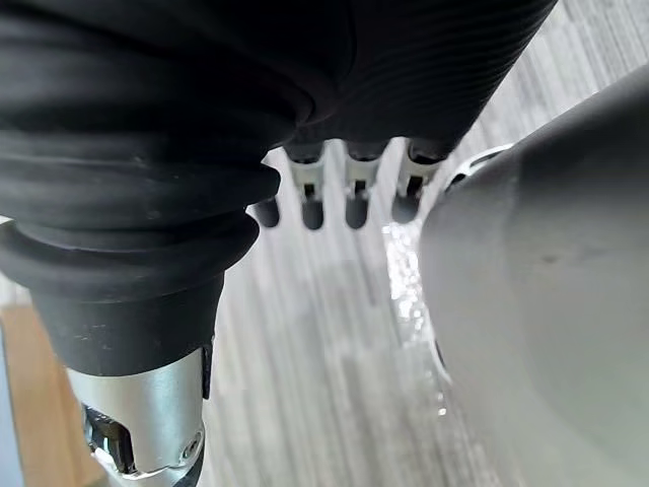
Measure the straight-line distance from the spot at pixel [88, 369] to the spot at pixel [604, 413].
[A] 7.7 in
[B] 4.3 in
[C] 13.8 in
[A] 7.7 in
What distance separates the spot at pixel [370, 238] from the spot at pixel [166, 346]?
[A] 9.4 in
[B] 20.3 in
[B] 20.3 in
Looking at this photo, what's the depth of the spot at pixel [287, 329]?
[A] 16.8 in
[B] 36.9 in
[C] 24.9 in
[C] 24.9 in
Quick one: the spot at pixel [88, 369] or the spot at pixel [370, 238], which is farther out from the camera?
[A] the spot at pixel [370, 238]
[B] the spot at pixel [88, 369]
[A] the spot at pixel [370, 238]
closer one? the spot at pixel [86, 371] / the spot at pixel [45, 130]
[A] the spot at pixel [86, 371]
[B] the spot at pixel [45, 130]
[B] the spot at pixel [45, 130]
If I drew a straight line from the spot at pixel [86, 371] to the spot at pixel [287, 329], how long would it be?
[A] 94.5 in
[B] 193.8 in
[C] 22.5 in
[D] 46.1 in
[C] 22.5 in
